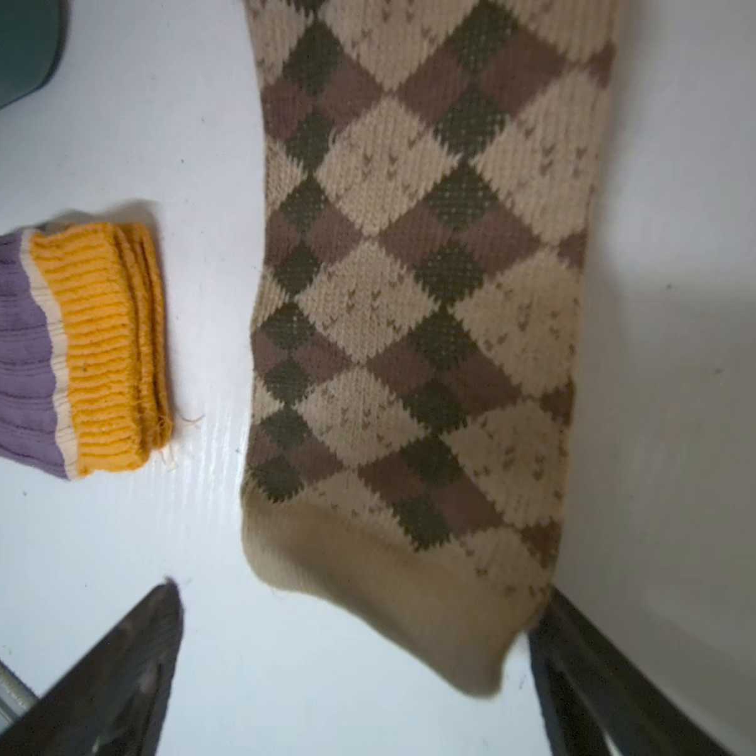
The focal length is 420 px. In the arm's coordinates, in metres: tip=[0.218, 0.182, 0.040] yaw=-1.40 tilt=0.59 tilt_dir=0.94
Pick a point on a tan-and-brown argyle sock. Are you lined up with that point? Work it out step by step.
Tan-and-brown argyle sock: at (435, 106)
Spot straight below the gripper: (368, 578)
Gap right in the image: about 0.015 m
Gap up in the image: about 0.105 m
Image right, in the arm's axes = (cos(yaw), sin(yaw)) = (cos(-1.40), sin(-1.40)) = (0.170, -0.985)
Image up, in the arm's axes = (-sin(yaw), cos(yaw)) = (0.985, 0.170)
Move = gap right * image right + gap up * image up = 0.015 * (0.170, -0.985) + 0.105 * (0.985, 0.170) = (0.106, 0.003) m
Goal = tip + move = (0.218, 0.182) + (0.106, 0.003) = (0.324, 0.185) m
Length of the move = sqrt(0.106^2 + 0.003^2) = 0.106 m
Lined up (within 0.02 m)? 0.106 >= 0.02, so no
